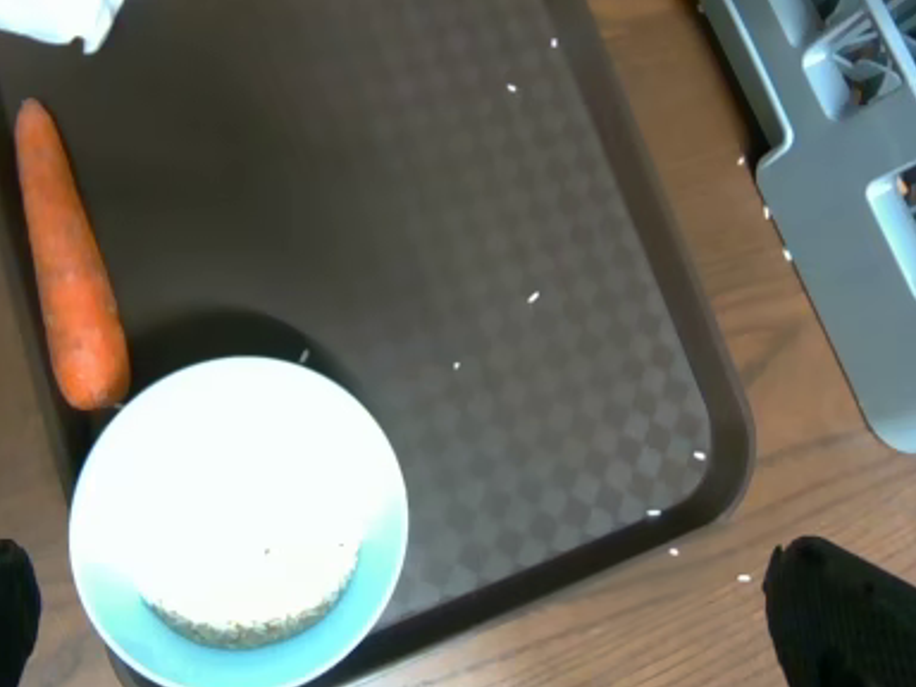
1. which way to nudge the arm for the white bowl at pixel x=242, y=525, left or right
left
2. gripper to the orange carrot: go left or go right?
left
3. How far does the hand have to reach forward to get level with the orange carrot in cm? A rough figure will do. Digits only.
21
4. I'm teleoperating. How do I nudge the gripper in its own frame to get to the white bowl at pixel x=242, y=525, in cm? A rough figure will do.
left by 7; down by 14; forward by 17
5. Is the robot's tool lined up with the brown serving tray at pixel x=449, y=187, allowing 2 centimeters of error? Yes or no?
No
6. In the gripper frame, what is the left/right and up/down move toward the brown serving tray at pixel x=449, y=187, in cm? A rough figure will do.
right by 2; down by 4
